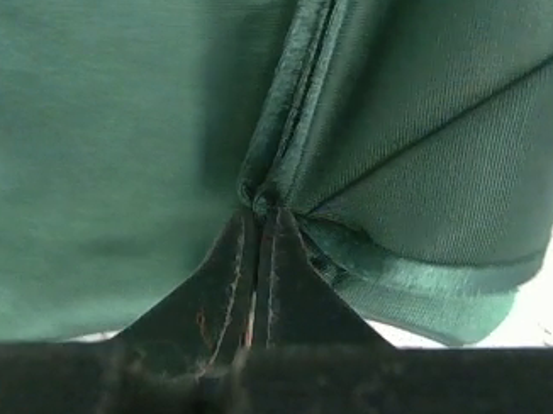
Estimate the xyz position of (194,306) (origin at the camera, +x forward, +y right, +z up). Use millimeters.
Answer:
(94, -11, -13)

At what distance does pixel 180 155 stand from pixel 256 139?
0.018 meters

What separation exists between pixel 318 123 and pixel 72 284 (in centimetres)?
7.3

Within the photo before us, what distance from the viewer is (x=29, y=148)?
5.81 inches

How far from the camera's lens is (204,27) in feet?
0.457

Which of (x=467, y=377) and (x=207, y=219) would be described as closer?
(x=467, y=377)

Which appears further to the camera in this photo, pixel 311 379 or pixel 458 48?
pixel 458 48

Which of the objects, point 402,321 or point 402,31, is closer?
point 402,31

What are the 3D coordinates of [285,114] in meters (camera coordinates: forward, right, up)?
(0.146, 0.002, 0.021)

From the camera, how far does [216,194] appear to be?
15.7cm

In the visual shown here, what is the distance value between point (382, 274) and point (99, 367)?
0.118 meters

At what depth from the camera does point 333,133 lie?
0.483 ft

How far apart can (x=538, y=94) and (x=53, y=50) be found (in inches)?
4.05

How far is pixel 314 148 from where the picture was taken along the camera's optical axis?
0.148 m

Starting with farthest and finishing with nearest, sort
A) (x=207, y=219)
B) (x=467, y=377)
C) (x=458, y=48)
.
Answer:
(x=207, y=219)
(x=458, y=48)
(x=467, y=377)

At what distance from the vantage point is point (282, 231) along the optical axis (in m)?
0.131

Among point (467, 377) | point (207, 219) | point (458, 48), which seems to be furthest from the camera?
point (207, 219)

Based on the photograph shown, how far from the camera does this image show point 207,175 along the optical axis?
0.508 ft

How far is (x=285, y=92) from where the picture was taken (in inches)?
5.67

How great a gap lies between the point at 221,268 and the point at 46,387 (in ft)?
0.247

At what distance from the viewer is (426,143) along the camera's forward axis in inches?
5.51

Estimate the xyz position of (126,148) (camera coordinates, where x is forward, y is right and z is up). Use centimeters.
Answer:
(15.0, -3.4, 1.3)

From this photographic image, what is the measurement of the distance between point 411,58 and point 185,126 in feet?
0.169
